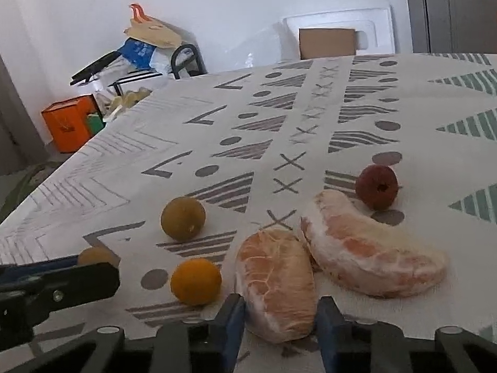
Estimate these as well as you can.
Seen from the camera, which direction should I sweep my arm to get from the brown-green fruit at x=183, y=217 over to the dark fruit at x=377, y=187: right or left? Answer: right
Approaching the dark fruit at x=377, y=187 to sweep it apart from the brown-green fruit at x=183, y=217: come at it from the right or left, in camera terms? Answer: left
